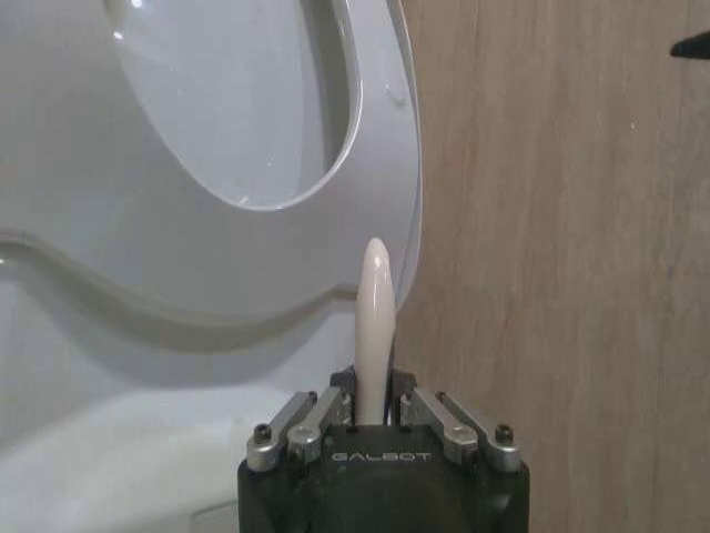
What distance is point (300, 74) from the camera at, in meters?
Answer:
0.359 m
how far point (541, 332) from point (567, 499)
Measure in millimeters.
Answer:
181 mm
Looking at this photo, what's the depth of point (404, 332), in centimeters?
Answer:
75.9 cm
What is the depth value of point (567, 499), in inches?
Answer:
20.2 in
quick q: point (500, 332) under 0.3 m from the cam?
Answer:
No
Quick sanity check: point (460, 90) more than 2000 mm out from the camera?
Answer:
No
